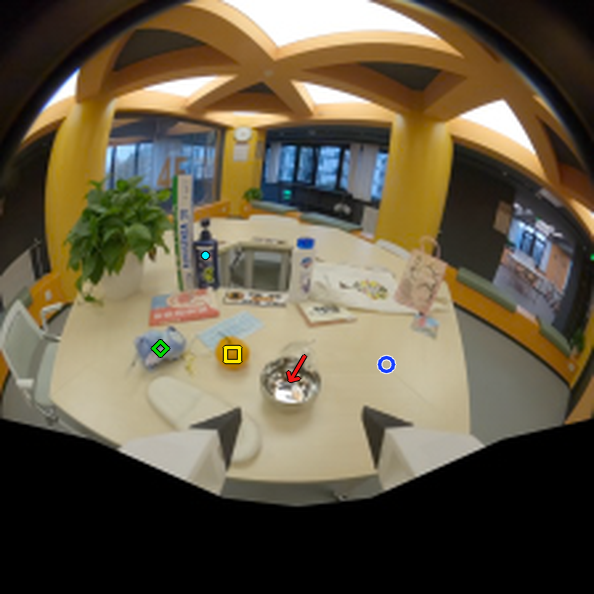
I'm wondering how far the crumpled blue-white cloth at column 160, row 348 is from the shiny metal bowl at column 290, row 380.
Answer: 281 mm.
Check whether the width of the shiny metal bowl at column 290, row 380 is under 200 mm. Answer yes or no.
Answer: Yes.
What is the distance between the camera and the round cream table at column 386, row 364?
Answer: 539 mm.
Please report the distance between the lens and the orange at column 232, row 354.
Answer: 450 mm.
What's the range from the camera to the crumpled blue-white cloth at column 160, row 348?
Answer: 423 mm.
